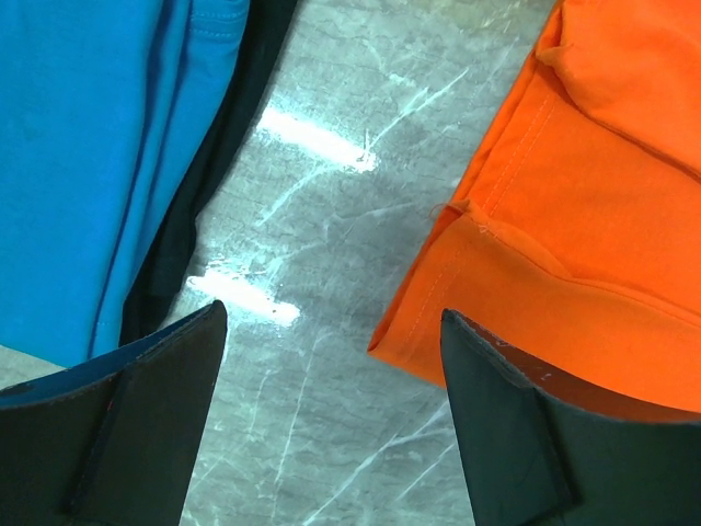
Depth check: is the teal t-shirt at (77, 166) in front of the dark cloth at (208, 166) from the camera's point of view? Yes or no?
yes
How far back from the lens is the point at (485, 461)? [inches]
3.9 in from the camera.
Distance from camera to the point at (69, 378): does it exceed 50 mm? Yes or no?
yes
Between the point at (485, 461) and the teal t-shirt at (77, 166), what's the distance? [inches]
I get 7.4 in.
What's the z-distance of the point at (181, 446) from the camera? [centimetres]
The point at (181, 446) sits about 11.2 cm away.
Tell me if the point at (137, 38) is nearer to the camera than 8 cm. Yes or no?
no
